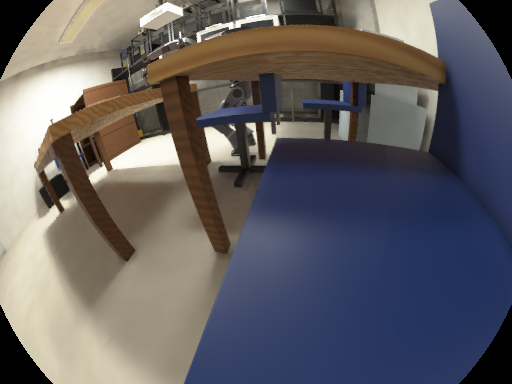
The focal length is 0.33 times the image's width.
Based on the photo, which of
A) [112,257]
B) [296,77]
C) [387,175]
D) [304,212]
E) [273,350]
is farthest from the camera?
[296,77]

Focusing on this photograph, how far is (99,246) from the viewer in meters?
0.751

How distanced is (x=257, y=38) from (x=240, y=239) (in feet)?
1.158

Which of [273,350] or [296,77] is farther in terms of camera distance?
[296,77]

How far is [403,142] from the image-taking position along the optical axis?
100.1cm

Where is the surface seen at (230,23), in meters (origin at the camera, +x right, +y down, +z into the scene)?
(-0.426, -2.813, 1.780)

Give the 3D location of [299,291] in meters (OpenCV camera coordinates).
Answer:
(0.030, 0.069, 0.100)

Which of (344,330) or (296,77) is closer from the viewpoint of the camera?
(344,330)

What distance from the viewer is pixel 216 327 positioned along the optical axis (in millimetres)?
82

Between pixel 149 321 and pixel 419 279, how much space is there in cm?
79.3

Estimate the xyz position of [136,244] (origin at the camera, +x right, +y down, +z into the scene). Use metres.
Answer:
(-0.698, 0.307, 0.779)

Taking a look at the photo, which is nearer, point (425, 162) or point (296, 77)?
point (425, 162)

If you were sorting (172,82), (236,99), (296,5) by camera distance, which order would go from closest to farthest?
(172,82) < (236,99) < (296,5)

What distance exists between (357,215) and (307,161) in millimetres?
134

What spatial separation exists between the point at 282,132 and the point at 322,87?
149.5 cm

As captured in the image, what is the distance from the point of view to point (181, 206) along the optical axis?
1.047m

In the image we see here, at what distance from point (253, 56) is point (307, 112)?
376.9cm

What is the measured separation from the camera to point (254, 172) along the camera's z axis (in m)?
1.206

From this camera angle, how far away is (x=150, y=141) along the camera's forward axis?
3178 mm

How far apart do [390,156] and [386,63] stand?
0.678 feet

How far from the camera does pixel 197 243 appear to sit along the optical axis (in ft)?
2.554

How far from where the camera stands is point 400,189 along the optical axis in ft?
0.571

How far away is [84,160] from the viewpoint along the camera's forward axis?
249.5cm
